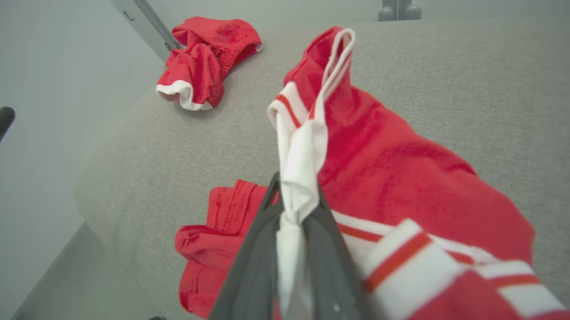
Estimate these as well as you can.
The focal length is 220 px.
depth of the red shorts located at 204,62
Measure in m. Format: JSON
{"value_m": 0.333}
Taking the spot at pixel 525,69 as the reference, how far behind it is the spot at pixel 58,142 in depth, in m? Format: JSON
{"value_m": 0.485}
how far away is the red shirt located at 400,169 from the camera in this shot
Measure in m. Format: JSON
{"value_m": 0.156}
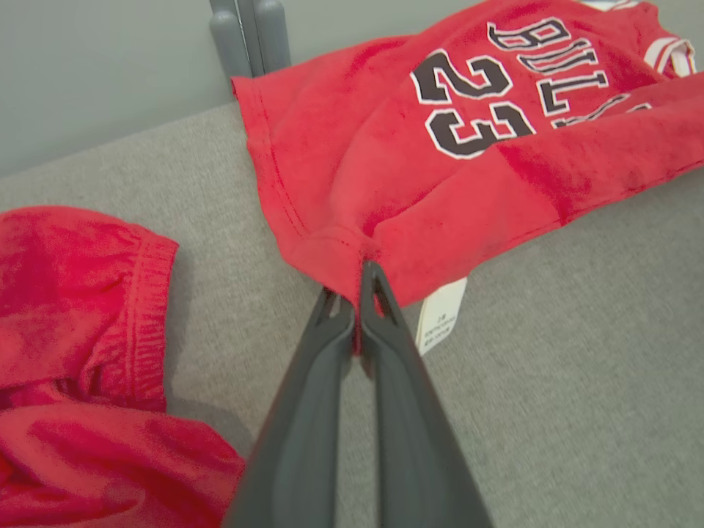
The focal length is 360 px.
depth of the spot at pixel 123,78
Measure in m. Format: JSON
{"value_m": 0.476}
Taking the spot at pixel 490,335 as the reference, how far behind it is the spot at pixel 224,138 in depth, in m? Format: JSON
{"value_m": 0.048}
how far away is the spot at pixel 299,312 from the camera in this shot
Measure in m. Format: JSON
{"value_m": 0.202}
